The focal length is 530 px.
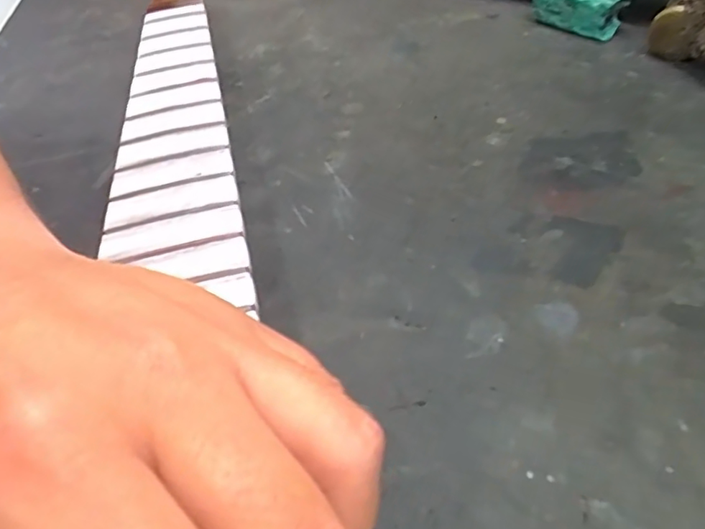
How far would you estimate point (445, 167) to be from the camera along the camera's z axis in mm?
256

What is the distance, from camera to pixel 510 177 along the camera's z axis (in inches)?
9.64

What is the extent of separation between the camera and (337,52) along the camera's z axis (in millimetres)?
370

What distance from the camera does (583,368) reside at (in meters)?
0.166

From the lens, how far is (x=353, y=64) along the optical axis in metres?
0.356

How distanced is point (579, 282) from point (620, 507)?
8.1cm

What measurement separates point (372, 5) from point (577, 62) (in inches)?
7.60

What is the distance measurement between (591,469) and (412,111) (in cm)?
21.5

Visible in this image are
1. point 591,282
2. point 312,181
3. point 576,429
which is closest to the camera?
point 576,429

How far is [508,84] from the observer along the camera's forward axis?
0.308 meters

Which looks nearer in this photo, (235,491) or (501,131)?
(235,491)

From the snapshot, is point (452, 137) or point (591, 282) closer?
point (591, 282)

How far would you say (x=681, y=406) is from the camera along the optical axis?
0.153 meters

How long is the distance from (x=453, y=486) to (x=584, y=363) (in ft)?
0.194

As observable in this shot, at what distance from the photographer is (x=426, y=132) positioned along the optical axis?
0.283 m

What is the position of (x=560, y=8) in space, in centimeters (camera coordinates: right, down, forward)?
(13.9, -17.0, 34.7)

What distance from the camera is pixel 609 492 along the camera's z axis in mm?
139

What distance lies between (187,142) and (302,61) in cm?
15.0

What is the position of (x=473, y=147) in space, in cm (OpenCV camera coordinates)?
(6.2, -5.9, 26.7)

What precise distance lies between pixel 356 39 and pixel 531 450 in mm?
330

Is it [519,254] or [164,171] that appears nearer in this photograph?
[519,254]

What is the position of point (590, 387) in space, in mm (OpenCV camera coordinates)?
(72, 37, 162)

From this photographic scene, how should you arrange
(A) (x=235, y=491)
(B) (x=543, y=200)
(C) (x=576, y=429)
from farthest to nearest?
(B) (x=543, y=200)
(C) (x=576, y=429)
(A) (x=235, y=491)
